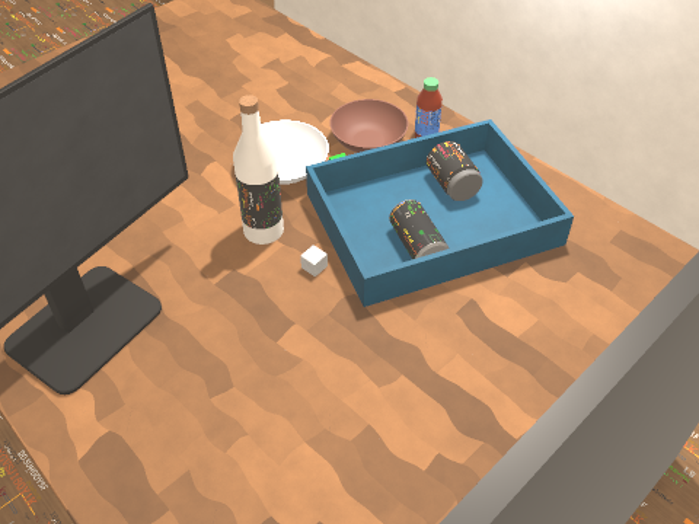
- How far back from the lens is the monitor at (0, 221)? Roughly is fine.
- Close to 98 cm.
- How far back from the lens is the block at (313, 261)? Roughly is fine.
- Close to 130 cm.
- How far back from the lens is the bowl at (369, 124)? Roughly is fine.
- Close to 159 cm.
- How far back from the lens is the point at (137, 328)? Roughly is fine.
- Close to 123 cm.
